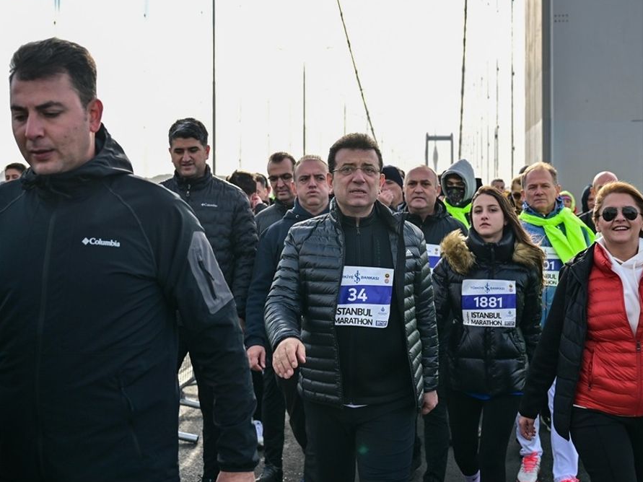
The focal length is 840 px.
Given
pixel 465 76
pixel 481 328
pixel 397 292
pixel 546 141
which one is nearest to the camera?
pixel 397 292

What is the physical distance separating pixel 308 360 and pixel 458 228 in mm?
2158

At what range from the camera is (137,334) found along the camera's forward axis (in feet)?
6.33

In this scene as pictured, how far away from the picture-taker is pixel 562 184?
1259 centimetres

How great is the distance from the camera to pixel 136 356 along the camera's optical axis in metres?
1.92

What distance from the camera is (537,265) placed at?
4.04 metres

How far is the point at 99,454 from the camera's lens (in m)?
1.89

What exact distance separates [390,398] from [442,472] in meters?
1.40

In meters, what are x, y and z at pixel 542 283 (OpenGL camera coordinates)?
(1.09, -0.21, -4.07)

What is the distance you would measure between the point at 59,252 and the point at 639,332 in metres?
2.16

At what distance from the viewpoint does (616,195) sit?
332 cm

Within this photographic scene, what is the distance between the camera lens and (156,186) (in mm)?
2043

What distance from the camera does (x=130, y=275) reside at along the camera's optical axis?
1.92m

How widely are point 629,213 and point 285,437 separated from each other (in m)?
3.31

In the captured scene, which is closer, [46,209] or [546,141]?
[46,209]

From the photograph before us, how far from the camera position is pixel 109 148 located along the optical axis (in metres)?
2.05

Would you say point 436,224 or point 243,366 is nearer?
point 243,366

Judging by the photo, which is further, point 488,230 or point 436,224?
point 436,224

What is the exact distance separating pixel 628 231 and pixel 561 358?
565 mm

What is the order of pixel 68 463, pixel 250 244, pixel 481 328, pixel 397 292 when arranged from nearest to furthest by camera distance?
1. pixel 68 463
2. pixel 397 292
3. pixel 481 328
4. pixel 250 244

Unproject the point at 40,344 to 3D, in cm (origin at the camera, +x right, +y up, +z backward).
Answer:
(-62, -23, -188)

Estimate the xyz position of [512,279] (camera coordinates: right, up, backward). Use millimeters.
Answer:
(913, -185, -3958)

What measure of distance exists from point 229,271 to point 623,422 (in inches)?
91.9
